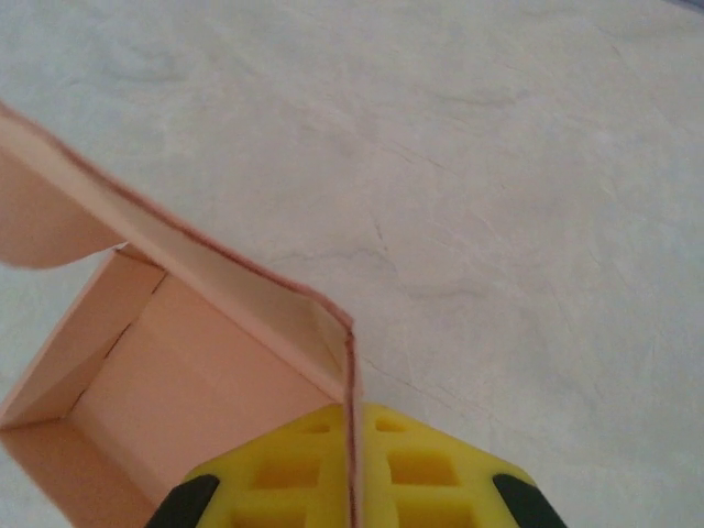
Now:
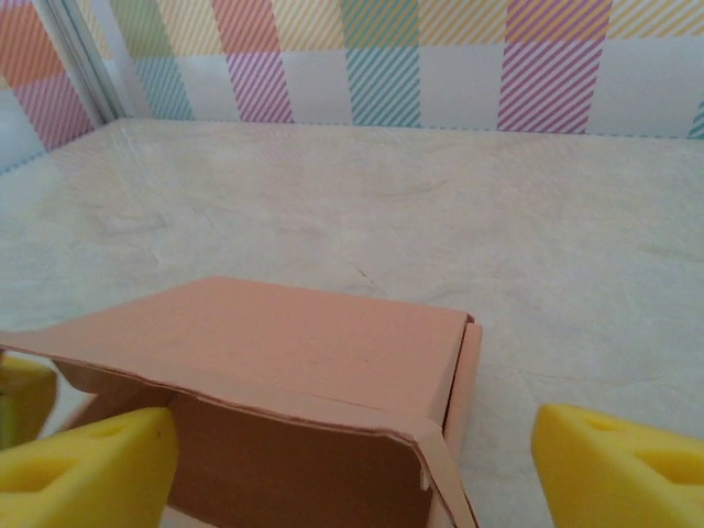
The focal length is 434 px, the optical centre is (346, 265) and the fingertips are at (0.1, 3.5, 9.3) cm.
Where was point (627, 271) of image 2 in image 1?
[669, 322]
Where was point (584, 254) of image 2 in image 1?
[635, 281]
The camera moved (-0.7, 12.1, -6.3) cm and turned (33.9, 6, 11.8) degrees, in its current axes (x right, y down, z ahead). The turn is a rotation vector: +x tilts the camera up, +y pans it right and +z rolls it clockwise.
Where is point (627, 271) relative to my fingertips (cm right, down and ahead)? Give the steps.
Match in image 1: (669, 322)
Lens distortion: small
Without the rotation = (669, 322) rotated by (-33.9, -6, -11.8) degrees = (702, 538)
Parallax in y = 538 - 271 = 267 px
Pixels from centre = 538 - 265 = 273 px
Depth = (focal length * move down - pixels from centre * move ahead) / parallax = (434 * 12.1 - 273 * (-6.3)) / 267 = (5251.4 - (-1719.9)) / 267 = 6971.3 / 267 = 26.1 cm
Right of the camera ≈ 17.1 cm
Down from the camera ≈ 0.3 cm
From the fingertips = (right, down, depth) - fingertips = (17.1, 0.3, 26.1) - (0.1, 3.5, 9.3) = (17.0, -3.2, 16.8) cm
Between the fingers? no
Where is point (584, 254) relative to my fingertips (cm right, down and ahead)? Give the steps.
Match in image 1: (635, 281)
Lens distortion: small
Without the rotation = (635, 281) rotated by (-33.9, -6, -11.8) degrees = (641, 496)
Parallax in y = 496 - 254 = 242 px
Pixels from centre = 496 - 265 = 231 px
Depth = (focal length * move down - pixels from centre * move ahead) / parallax = (434 * 12.1 - 231 * (-6.3)) / 242 = (5251.4 - (-1455.3)) / 242 = 6706.7 / 242 = 27.7 cm
Right of the camera = (x - centre x) * depth / focal length = (584 - 346) * 27.7 / 434 = 15.2 cm
Down from the camera = (y - centre y) * depth / focal length = (254 - 265) * 27.7 / 434 = -0.7 cm
From the fingertips = (right, down, depth) - fingertips = (15.2, -0.7, 27.7) - (0.1, 3.5, 9.3) = (15.1, -4.2, 18.4) cm
Between the fingers? no
